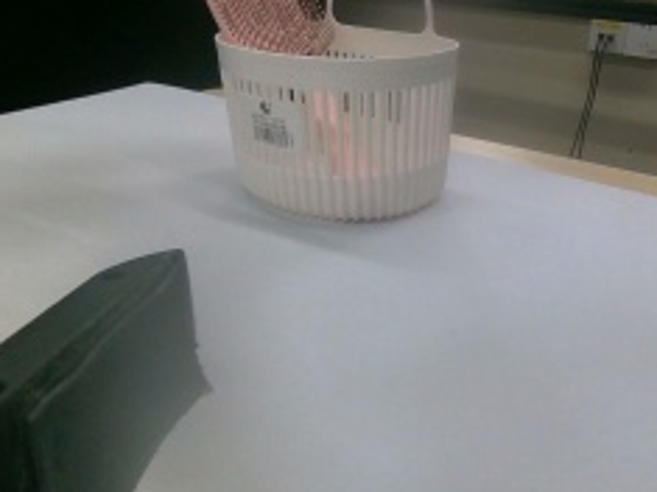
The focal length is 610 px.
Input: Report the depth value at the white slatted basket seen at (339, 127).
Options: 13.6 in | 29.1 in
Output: 13.6 in
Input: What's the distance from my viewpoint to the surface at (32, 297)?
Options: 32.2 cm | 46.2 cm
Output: 32.2 cm
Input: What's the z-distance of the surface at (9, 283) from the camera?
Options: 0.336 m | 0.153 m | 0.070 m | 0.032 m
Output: 0.336 m
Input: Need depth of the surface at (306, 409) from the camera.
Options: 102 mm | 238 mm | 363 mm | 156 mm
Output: 238 mm
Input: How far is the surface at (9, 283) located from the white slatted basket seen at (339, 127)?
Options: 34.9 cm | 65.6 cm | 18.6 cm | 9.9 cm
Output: 18.6 cm
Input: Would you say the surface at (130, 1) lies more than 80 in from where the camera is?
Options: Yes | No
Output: No
